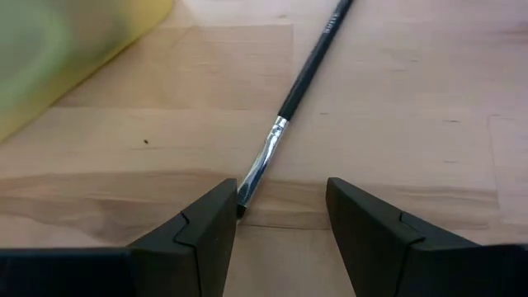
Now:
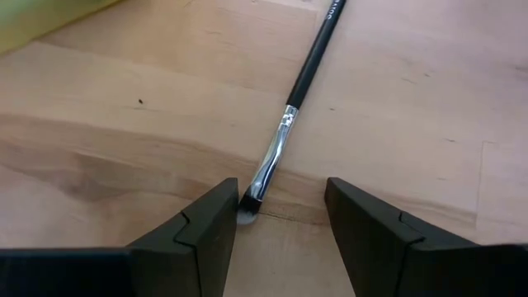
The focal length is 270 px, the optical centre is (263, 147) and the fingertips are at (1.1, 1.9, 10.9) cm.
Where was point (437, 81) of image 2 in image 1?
[428, 64]
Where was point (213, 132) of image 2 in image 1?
[213, 157]
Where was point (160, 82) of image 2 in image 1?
[159, 120]
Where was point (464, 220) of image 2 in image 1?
[484, 200]
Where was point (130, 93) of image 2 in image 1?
[134, 136]
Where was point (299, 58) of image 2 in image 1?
[284, 72]
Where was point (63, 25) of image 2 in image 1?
[71, 89]
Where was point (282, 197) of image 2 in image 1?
[289, 207]
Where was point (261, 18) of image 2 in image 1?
[243, 43]
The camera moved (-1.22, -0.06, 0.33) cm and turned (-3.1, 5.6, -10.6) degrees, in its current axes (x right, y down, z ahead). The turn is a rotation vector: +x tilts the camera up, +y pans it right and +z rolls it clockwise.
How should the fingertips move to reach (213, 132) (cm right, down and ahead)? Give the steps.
Same point in image 1: (213, 157)
Lens distortion: small
With the camera's turn undone = (213, 157) rotated by (3.1, -5.6, 10.6) degrees = (186, 130)
Disparity in x = 186 - 213 = -27 px
Pixels from centre = 186 - 263 = -77 px
Depth = (focal length * move right - pixels from centre * move ahead) / disparity = (270 * (-1.22) - (-77) * 0.33) / (-27) = (-329.4 - (-25.41)) / (-27) = -303.99 / (-27) = 11.3 cm
Right of the camera = (x - centre x) * depth / focal length = (213 - 263) * 11.3 / 270 = -2.1 cm
Down from the camera = (y - centre y) * depth / focal length = (132 - 147) * 11.3 / 270 = -0.6 cm
Offset = (right, down, depth) - fingertips = (-2.1, -0.6, 11.3) - (1.1, 1.9, 10.9) = (-3.2, -2.5, 0.4) cm
Between the fingers? no
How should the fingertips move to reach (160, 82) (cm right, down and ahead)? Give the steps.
Same point in image 1: (159, 120)
Lens distortion: small
With the camera's turn undone = (159, 120) rotated by (3.1, -5.6, 10.6) degrees = (135, 81)
Disparity in x = 135 - 160 = -25 px
Pixels from centre = 135 - 263 = -128 px
Depth = (focal length * move right - pixels from centre * move ahead) / disparity = (270 * (-1.22) - (-128) * 0.33) / (-25) = (-329.4 - (-42.24)) / (-25) = -287.16 / (-25) = 11.5 cm
Right of the camera = (x - centre x) * depth / focal length = (160 - 263) * 11.5 / 270 = -4.4 cm
Down from the camera = (y - centre y) * depth / focal length = (82 - 147) * 11.5 / 270 = -2.8 cm
Offset = (right, down, depth) - fingertips = (-4.4, -2.8, 11.5) - (1.1, 1.9, 10.9) = (-5.5, -4.7, 0.6) cm
Between the fingers? no
